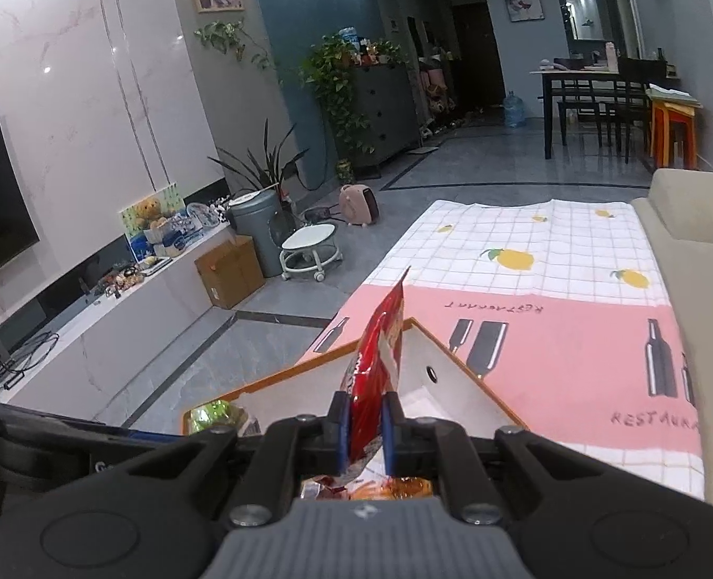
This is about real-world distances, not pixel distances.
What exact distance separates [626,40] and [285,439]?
16.846 ft

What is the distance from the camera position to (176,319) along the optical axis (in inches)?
64.74

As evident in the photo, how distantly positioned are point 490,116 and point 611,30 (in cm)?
216.2

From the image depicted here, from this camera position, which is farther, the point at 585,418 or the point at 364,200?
the point at 364,200

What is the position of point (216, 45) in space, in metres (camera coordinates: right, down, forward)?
(-0.852, -1.491, 1.956)

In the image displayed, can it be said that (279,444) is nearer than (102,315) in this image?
Yes

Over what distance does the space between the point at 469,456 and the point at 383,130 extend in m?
3.43

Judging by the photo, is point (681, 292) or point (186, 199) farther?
point (186, 199)

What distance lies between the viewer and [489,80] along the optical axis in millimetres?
4796

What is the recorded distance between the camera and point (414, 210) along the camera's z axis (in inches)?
90.53

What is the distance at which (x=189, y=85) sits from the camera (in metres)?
1.84

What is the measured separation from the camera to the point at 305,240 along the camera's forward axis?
1.77 meters

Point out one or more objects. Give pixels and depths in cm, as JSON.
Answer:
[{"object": "red snack packet", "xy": [379, 364], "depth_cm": 13.9}]

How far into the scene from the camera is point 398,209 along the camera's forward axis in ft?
7.83

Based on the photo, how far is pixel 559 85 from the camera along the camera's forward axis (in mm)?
2931

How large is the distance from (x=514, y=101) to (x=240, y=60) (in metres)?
3.31

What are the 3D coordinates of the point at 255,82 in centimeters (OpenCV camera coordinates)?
(-66.4, -136.5, 227.7)

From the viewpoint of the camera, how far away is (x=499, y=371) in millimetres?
501
